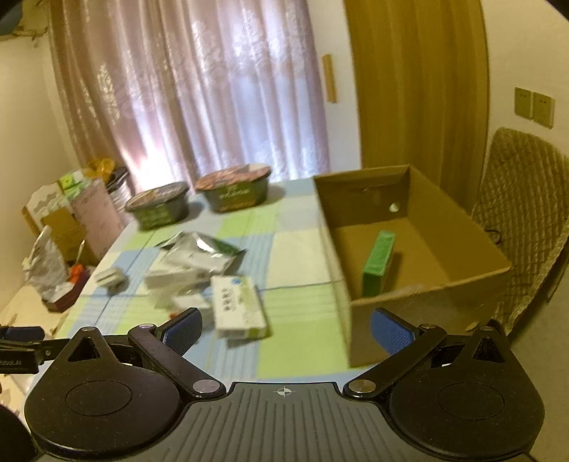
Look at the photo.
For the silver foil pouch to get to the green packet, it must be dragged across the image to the right.
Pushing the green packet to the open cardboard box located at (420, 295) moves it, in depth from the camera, closer
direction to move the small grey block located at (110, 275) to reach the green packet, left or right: right
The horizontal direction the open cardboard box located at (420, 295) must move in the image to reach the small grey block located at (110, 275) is left.
